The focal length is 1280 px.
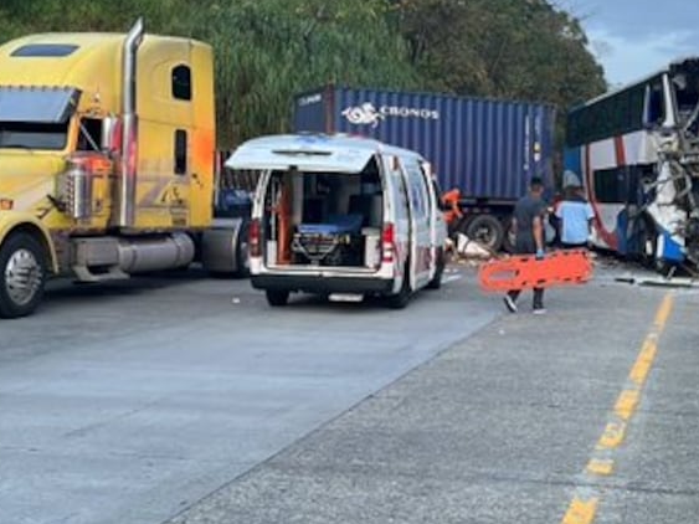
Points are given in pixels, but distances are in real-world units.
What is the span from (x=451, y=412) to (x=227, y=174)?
15745mm

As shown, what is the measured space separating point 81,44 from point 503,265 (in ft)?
21.4

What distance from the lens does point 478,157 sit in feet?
93.8

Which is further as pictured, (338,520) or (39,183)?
(39,183)

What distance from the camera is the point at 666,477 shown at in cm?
761

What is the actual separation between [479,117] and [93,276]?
1328 centimetres

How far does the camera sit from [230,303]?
1819 cm

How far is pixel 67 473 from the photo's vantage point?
302 inches

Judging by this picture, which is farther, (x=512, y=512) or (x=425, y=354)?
(x=425, y=354)

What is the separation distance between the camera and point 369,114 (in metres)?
27.4

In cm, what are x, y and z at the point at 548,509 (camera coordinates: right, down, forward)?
(106, 133, 685)

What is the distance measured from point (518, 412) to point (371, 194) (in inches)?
357

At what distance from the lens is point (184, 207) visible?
19.6m

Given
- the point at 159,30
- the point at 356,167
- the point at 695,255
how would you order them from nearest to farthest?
1. the point at 356,167
2. the point at 695,255
3. the point at 159,30

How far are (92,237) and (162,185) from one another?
163 cm

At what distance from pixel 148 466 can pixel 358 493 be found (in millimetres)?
1419

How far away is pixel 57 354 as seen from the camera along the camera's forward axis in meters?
12.8

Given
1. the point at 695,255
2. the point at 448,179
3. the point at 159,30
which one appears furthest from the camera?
the point at 159,30

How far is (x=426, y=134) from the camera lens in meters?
28.3

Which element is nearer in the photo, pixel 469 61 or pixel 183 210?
pixel 183 210

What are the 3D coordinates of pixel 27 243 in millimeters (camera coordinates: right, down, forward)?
(-3853, -227, 16008)

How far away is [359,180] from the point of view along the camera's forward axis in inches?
725

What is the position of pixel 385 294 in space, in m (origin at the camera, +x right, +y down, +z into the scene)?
(0.48, 0.44, 17.15)
